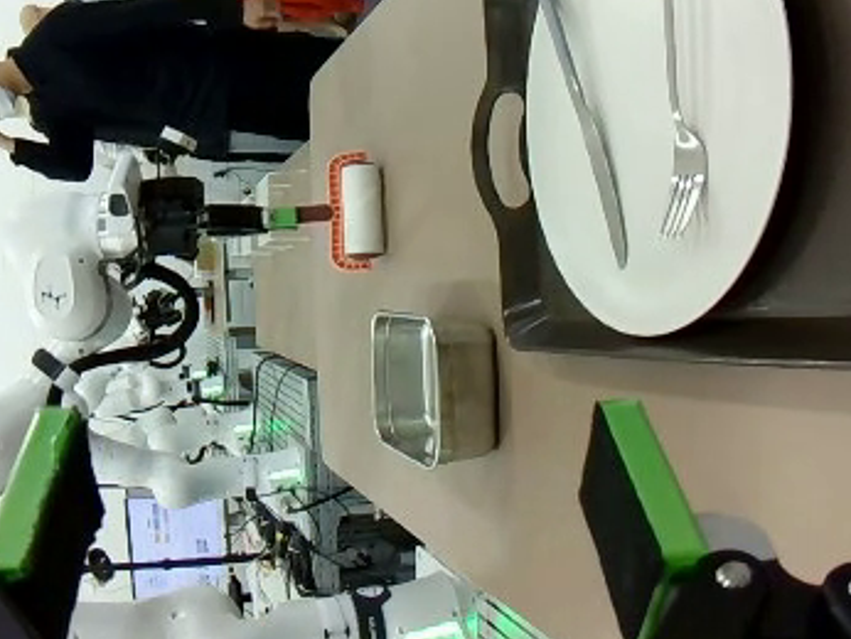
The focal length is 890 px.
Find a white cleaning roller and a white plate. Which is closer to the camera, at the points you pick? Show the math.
White cleaning roller: at (362, 175), depth ≈ 100.2 cm
White plate: at (734, 45), depth ≈ 39.7 cm
Compare the depths: 39.7 < 100.2
Closer to the camera: white plate
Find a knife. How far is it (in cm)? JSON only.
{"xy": [596, 151], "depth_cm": 51.9}
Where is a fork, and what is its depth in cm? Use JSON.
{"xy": [689, 160], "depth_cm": 43.3}
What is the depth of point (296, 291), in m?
2.329
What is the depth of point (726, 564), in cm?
9.4
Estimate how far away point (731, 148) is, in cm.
40.3
